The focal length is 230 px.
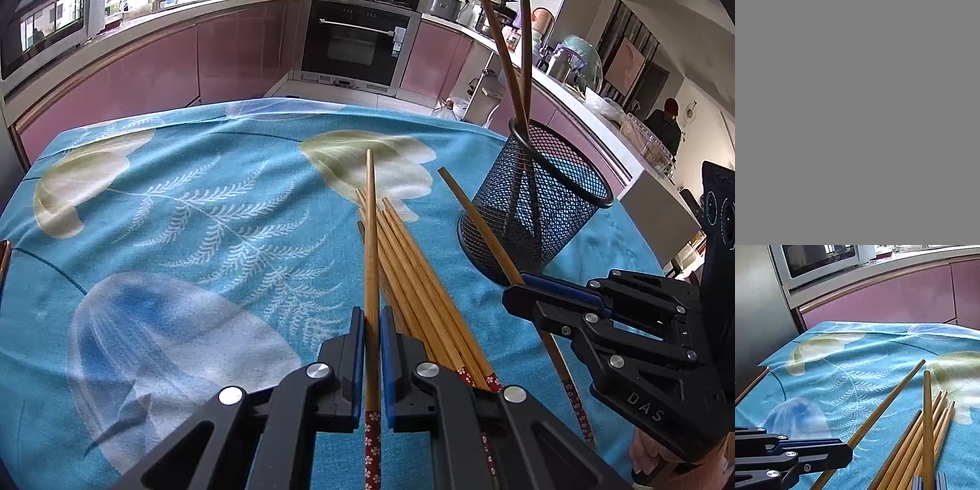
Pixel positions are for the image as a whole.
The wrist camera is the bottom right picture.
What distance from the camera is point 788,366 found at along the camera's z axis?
434mm

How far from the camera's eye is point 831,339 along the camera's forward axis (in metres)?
0.473

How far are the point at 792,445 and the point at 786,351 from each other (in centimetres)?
38.9

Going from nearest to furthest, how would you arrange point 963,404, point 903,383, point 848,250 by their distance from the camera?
1. point 963,404
2. point 903,383
3. point 848,250

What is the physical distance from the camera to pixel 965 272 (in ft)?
3.535

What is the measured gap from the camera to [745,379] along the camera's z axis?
18.48 inches

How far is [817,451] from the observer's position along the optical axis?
6.02 inches

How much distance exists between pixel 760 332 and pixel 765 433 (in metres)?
0.517

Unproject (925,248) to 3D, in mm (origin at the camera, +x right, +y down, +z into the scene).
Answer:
(399, -858, 1447)

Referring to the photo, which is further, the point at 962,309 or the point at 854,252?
the point at 962,309

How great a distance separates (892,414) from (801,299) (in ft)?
2.111

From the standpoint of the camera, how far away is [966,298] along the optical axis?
3.739 ft

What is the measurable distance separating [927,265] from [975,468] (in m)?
0.991

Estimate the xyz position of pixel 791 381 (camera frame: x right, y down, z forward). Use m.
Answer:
(-0.111, 0.018, 0.379)

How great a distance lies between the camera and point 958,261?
1.025 m

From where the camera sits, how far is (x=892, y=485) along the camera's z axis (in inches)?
6.08

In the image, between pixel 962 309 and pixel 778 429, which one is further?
pixel 962 309
